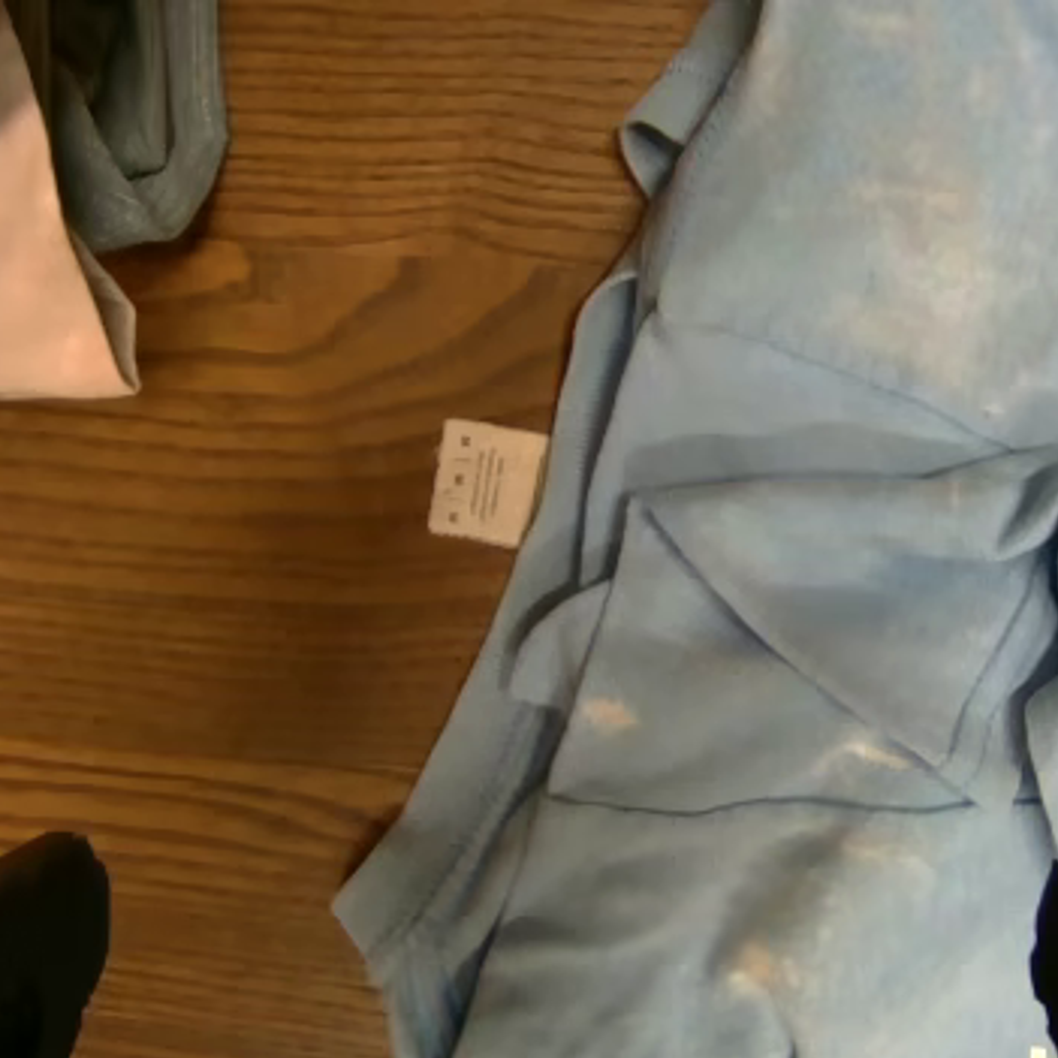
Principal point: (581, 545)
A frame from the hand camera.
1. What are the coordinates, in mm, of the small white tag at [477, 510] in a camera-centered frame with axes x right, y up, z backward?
(-24, 8, -226)
